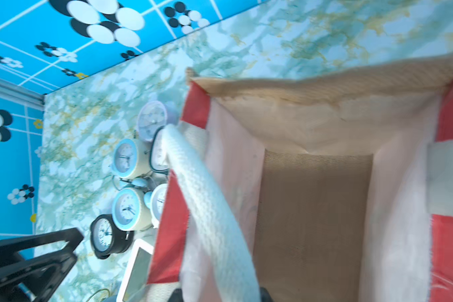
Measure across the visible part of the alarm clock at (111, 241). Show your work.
Actual size: about 9.3 cm
Opposite edges: (90, 225), (124, 251)
Apparent size = sqrt((124 - 90)^2 + (251 - 225)^2) = 43 px
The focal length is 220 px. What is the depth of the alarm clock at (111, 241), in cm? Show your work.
Distance = focal length * actual size / apparent size = 220 * 9.3 / 43 = 47.6 cm
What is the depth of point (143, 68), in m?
0.522
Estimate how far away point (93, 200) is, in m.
0.548
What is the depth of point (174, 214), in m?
0.194
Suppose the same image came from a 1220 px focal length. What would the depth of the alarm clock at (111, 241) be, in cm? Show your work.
Distance = focal length * actual size / apparent size = 1220 * 9.3 / 43 = 263.9 cm
